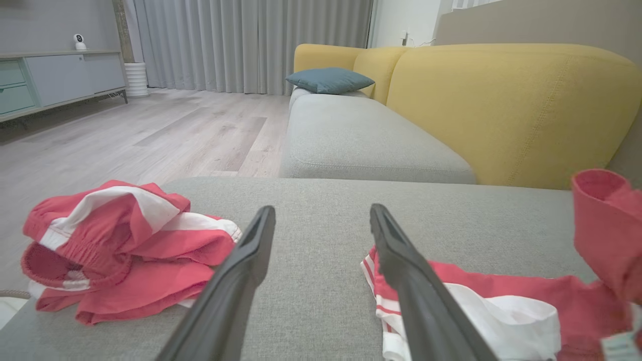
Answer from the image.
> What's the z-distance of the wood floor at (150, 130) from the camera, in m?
1.782 m.
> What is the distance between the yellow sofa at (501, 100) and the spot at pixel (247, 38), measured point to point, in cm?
347.1 cm.
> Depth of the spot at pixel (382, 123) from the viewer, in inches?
37.1 in.
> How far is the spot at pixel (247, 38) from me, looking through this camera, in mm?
3237 mm.
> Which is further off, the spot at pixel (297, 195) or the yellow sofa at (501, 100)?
The yellow sofa at (501, 100).
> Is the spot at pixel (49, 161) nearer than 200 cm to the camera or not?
Yep.
